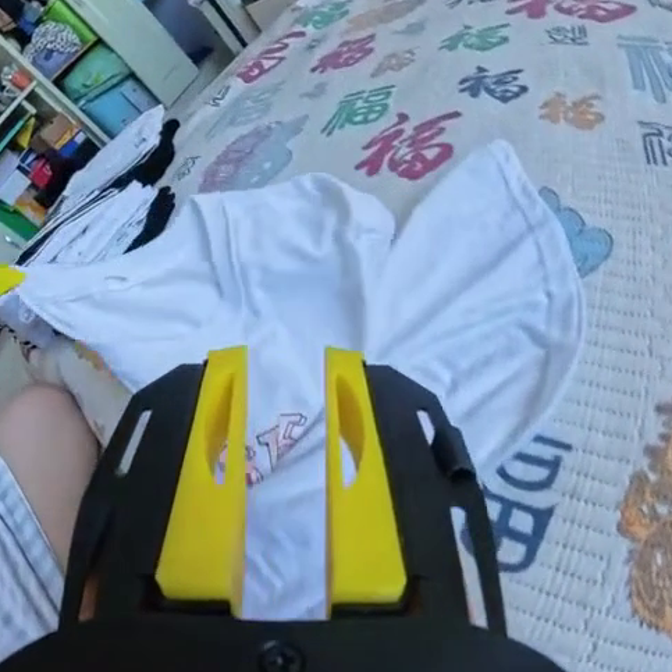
The z-distance from the camera to the spot at 551,278 is 270mm.
By my estimate, the spot at 317,96 is 583mm from the camera.
Between the spot at 53,138 and the spot at 363,80, the one lying at greater depth is the spot at 53,138.
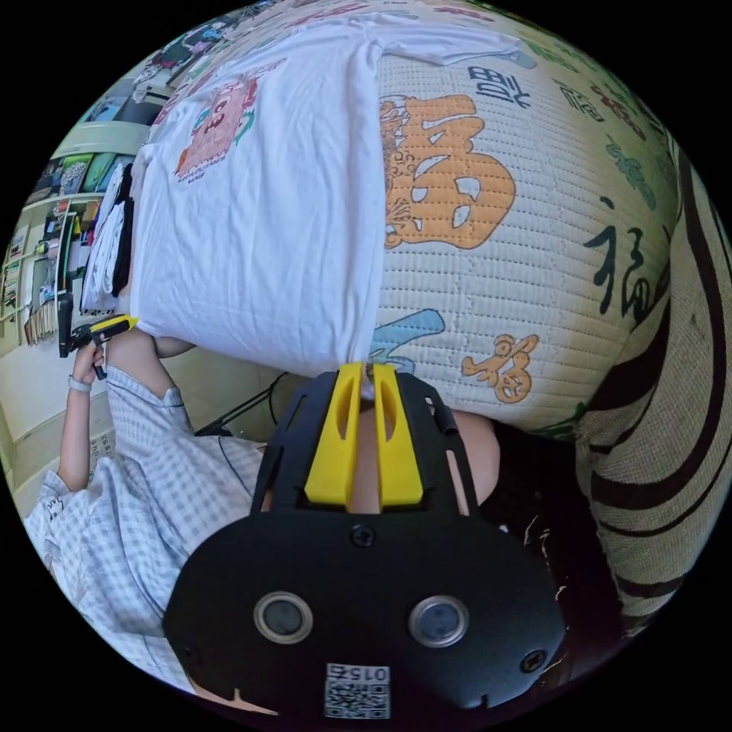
The z-distance from the camera to the spot at 270,238 is 178mm.
By my estimate, the spot at 194,247 is 212mm from the camera.
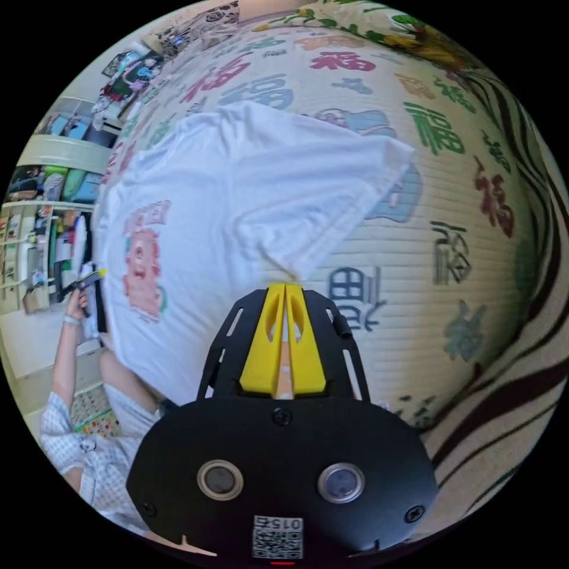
The z-distance from the camera to the spot at 160,186 is 241mm.
By my estimate, the spot at 388,226 is 154mm from the camera.
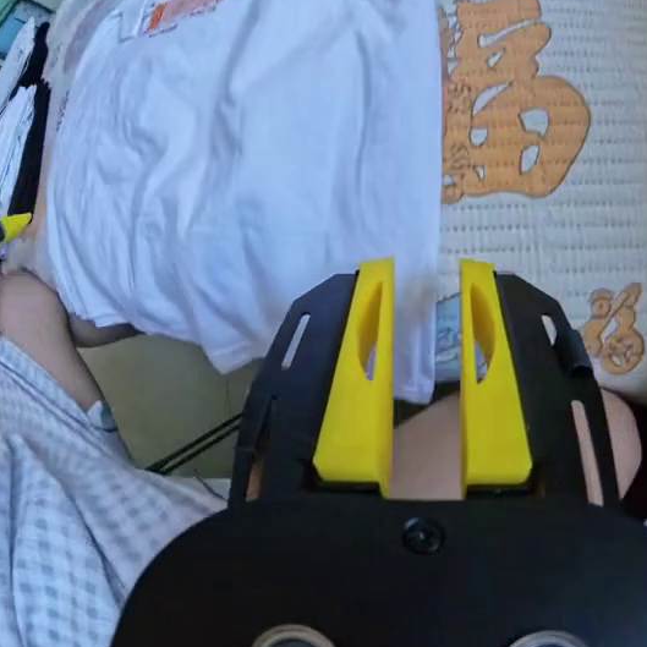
The z-distance from the camera to the spot at 300,405 is 79mm.
By my estimate, the spot at 601,204 is 153mm from the camera.
